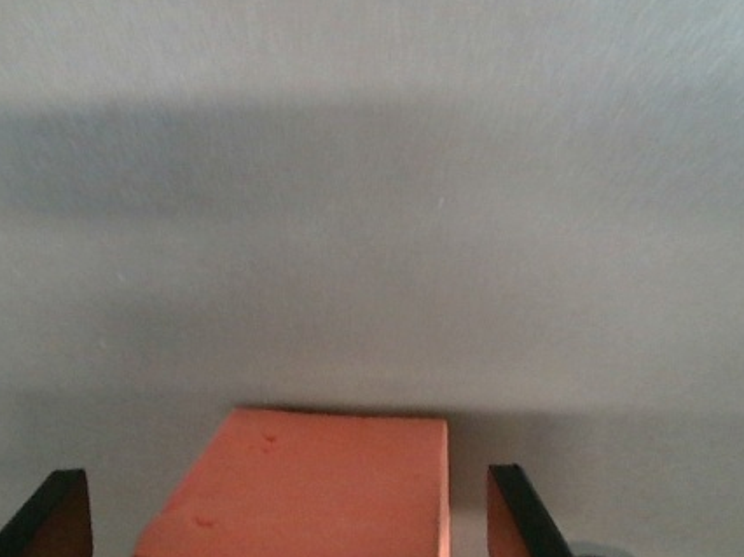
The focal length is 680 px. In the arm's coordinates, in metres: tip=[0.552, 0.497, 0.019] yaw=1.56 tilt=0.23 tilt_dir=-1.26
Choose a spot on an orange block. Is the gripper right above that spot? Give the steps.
Orange block: at (304, 531)
Going straight down, the gripper lands at: (290, 479)
Offset right in the image ≈ 0.011 m
Offset up in the image ≈ 0.006 m (measured in the arm's xy plane; from this camera angle, the point appears below the landing spot)
Image right, in the arm's axes = (cos(yaw), sin(yaw)) = (cos(1.56), sin(1.56)) = (0.011, 1.000)
Image up, in the arm's axes = (-sin(yaw), cos(yaw)) = (-1.000, 0.011)
Move = offset right × image right + offset up × image up = 0.011 × (0.011, 1.000) + 0.006 × (-1.000, 0.011) = (-0.006, 0.011) m
New position = tip + move = (0.552, 0.497) + (-0.006, 0.011) = (0.546, 0.508) m
Length of the move = √((-0.006)² + 0.011²) = 0.013 m
Lined up (within 0.02 m)? 0.013 < 0.02, so yes
